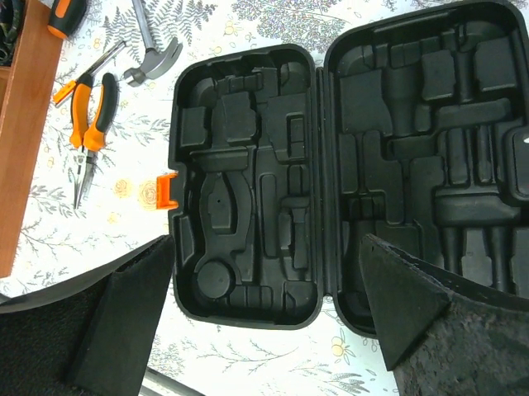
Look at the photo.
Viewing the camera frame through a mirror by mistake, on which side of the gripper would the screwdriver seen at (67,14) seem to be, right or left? Right.
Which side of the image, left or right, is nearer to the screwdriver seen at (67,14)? Left.
